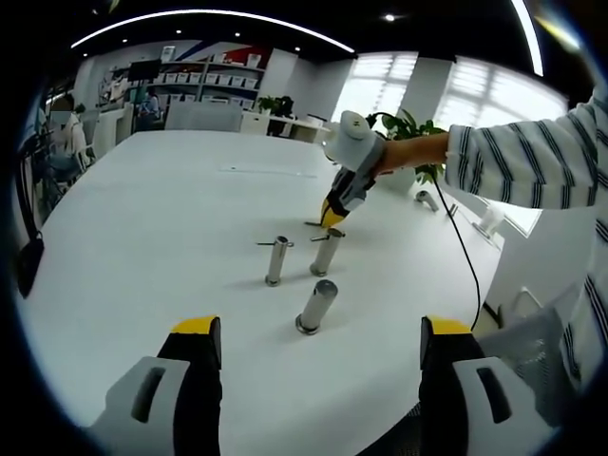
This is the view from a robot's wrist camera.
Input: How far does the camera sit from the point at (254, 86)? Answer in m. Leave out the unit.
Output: 3.796
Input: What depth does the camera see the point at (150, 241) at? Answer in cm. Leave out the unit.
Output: 20.4
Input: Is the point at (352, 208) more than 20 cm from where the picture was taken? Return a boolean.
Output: True
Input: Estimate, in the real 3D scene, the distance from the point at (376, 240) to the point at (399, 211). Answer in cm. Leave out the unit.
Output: 26.6
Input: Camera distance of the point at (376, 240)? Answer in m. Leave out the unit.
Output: 0.394
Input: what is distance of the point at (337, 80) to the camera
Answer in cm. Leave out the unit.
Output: 359.7
